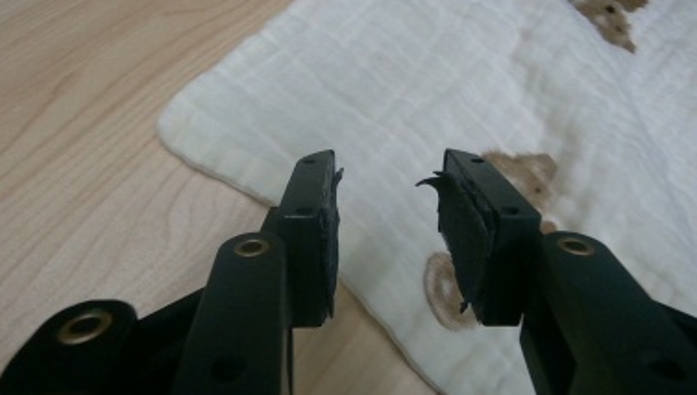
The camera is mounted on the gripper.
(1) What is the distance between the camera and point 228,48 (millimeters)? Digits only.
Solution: 168
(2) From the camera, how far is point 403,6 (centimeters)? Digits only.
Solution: 18.6
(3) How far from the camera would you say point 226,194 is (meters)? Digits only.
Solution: 0.145
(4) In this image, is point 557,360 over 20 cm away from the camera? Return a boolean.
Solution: False
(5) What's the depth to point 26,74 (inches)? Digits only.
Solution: 6.1
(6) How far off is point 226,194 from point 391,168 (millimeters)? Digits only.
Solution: 62
